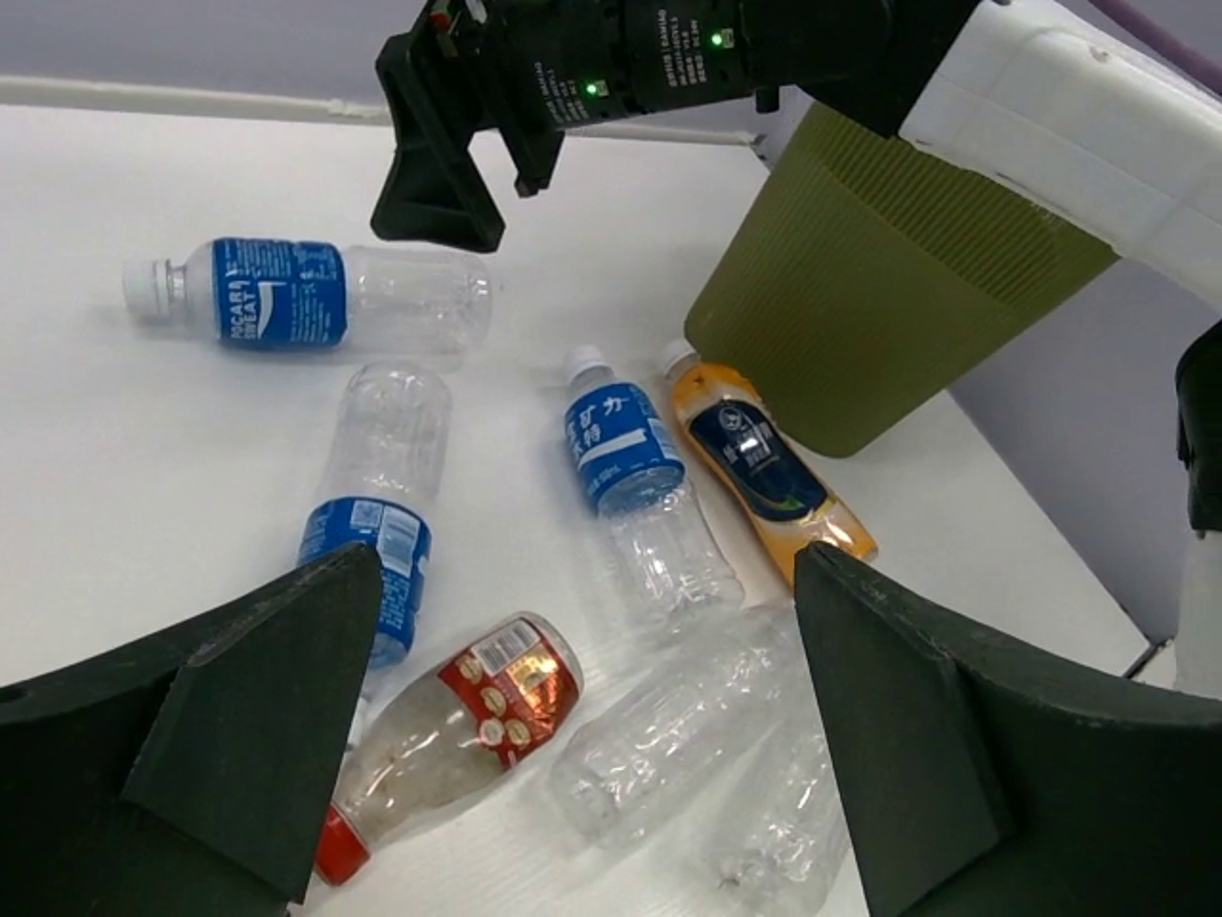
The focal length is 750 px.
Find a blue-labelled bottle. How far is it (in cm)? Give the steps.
Position in the image: (379, 486)
Edges: (318, 501), (426, 523)
Size in the image = sqrt((426 - 318)**2 + (523 - 501)**2) = 110 px
True size ~ 5.6 cm
Depth = focal length * true size / size in the image = 750 * 5.6 / 110 = 38.2 cm
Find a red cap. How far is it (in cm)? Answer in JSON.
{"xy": [340, 854], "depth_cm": 30.3}
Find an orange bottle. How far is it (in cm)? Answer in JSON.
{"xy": [795, 511], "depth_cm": 51.0}
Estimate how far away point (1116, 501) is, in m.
0.74
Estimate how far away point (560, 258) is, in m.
0.64
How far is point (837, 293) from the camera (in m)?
0.53
